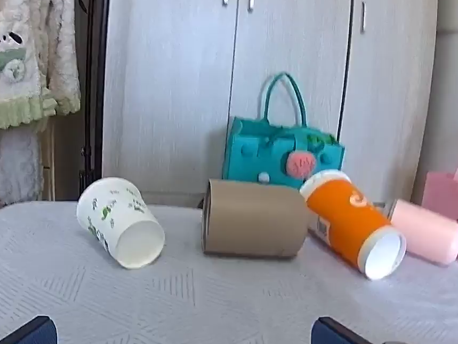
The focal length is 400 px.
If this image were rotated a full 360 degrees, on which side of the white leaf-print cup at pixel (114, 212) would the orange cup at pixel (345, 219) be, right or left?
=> Right.
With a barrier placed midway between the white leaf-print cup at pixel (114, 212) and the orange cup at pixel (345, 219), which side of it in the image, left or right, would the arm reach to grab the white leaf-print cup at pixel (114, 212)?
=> Left.
